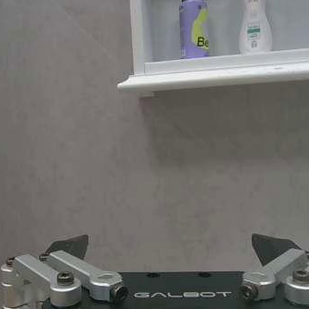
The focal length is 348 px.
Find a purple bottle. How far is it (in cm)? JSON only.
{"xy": [194, 21], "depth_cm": 51.7}
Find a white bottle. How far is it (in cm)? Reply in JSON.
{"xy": [255, 6], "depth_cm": 50.2}
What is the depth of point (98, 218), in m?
0.65
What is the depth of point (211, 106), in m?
0.59
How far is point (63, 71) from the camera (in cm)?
62.6
